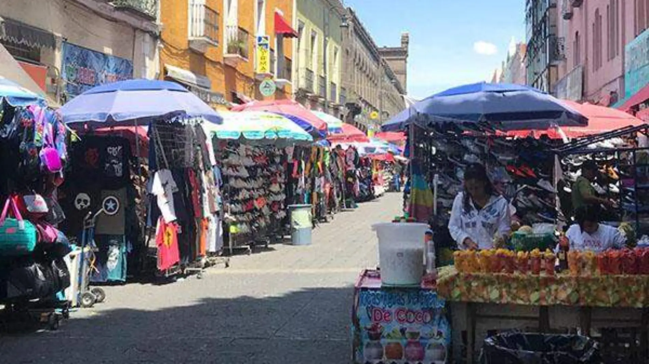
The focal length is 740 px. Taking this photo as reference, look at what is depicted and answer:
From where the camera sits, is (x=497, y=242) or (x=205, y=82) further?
(x=205, y=82)

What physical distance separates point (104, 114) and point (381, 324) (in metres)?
5.48

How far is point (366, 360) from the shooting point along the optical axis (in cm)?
599

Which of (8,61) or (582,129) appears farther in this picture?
(582,129)

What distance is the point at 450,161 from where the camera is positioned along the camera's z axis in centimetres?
847

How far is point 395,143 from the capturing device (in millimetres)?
40125

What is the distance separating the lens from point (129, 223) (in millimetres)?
10547

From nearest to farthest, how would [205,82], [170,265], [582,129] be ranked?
[170,265] → [582,129] → [205,82]

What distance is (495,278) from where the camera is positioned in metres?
5.48

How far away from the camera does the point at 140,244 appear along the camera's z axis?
10.9 metres

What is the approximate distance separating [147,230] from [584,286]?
22.9ft

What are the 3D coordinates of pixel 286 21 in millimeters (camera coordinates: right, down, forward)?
(-1625, -6849, 31750)

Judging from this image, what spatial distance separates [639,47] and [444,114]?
12281mm

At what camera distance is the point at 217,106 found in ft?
70.9

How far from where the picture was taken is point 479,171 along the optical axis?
653cm

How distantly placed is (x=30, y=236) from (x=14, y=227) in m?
0.18

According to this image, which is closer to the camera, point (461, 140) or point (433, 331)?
point (433, 331)

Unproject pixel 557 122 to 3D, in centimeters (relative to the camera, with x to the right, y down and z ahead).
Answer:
(300, -76, 958)

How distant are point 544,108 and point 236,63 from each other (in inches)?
678

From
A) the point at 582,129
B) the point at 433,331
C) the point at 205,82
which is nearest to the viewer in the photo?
the point at 433,331

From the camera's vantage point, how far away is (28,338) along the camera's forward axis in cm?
743

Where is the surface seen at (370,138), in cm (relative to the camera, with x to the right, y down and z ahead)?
(163, -156, 2658)

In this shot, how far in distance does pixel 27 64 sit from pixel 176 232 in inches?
193
